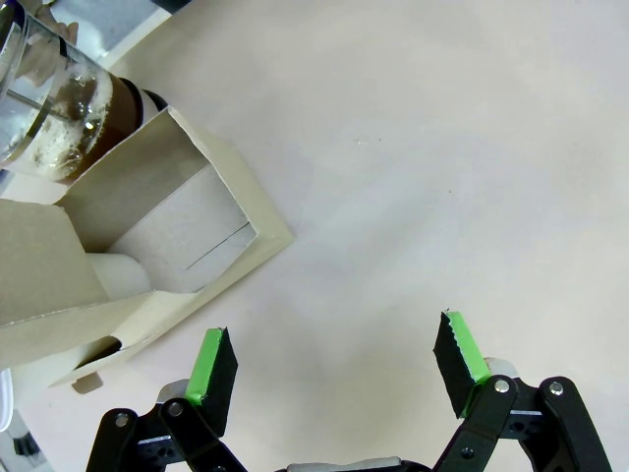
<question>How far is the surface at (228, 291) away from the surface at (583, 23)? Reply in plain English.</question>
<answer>approx 39.7 centimeters</answer>
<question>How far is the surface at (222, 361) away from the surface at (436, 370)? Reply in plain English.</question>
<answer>approx 16.5 centimeters</answer>
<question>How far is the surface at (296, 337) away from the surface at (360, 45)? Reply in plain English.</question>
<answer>approx 22.3 centimeters</answer>
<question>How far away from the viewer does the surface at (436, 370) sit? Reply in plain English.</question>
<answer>Looks like 22.6 centimeters.</answer>
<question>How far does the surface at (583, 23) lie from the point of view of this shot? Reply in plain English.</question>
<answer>21.6 centimeters or so.</answer>
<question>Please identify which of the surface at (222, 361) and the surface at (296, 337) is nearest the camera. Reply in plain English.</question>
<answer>The closer one is the surface at (222, 361).</answer>
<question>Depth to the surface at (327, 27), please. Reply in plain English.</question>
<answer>That's 25.0 centimeters.</answer>
